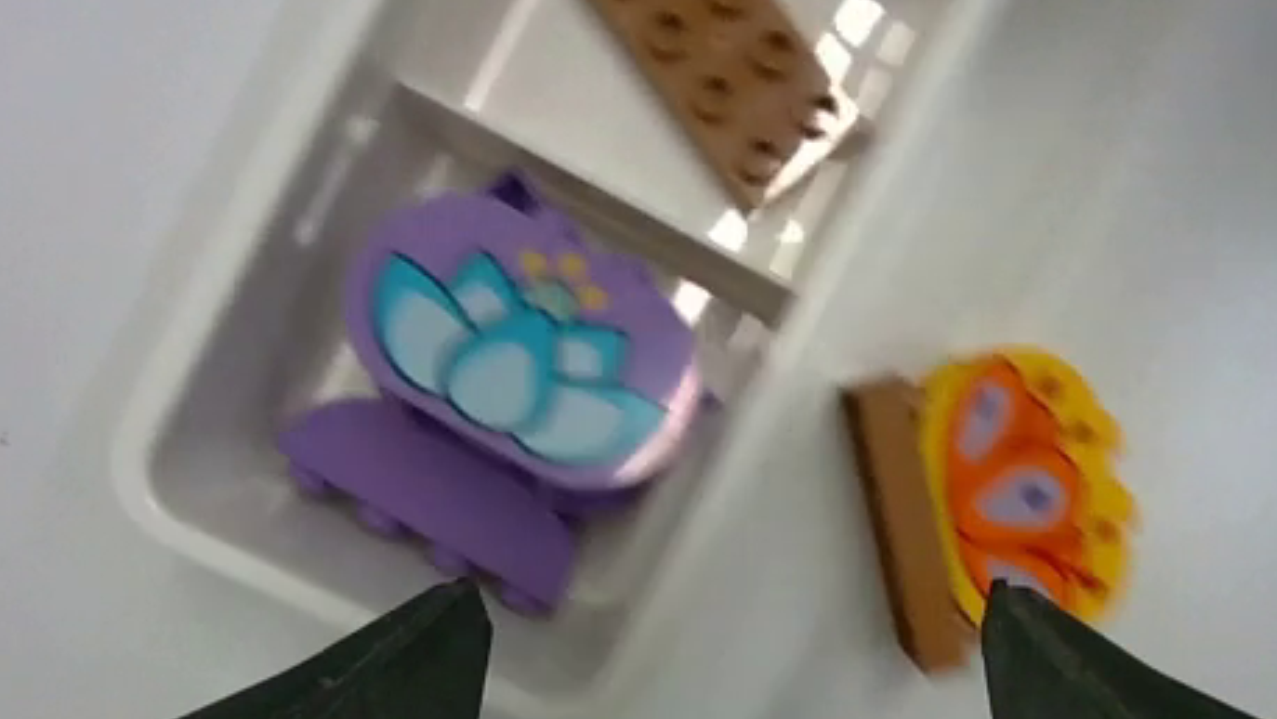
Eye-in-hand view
Q1. If the image were flipped top to bottom before planning, on which side, right or left, would the yellow-orange lego located at x=1005, y=505 appear?
A1. Right.

Q2. If the rounded purple lego located at x=506, y=355 were nudged slightly to the left in the image, would the gap between it and the yellow-orange lego located at x=1005, y=505 in the photo shrink?
A2. No.

